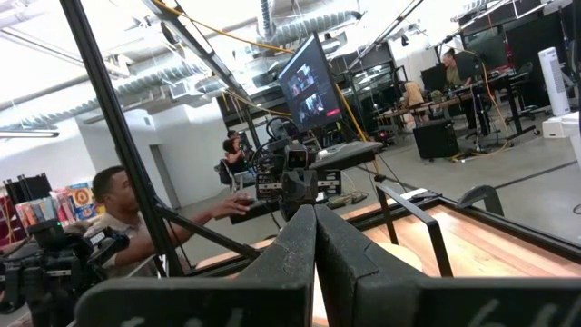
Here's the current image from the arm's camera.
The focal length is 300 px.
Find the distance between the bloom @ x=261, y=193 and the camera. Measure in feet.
no bloom in this image
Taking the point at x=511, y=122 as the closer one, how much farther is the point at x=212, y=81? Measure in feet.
4.4
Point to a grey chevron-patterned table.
not in frame
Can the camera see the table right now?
yes
